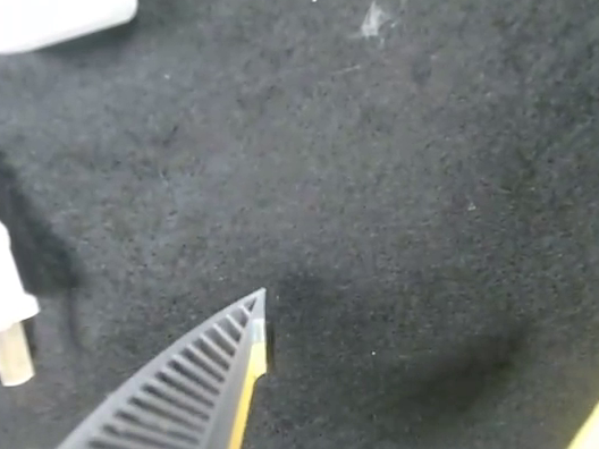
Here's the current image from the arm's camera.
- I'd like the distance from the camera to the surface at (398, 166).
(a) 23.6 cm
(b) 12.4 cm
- b
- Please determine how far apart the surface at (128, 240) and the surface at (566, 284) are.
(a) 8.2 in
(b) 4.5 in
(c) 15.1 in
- b
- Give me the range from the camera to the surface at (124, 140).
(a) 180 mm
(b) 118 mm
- b
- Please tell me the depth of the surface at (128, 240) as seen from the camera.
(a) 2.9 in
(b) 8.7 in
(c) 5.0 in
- c
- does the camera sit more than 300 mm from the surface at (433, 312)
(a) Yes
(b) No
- b
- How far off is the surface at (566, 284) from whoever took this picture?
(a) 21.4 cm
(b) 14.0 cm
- b
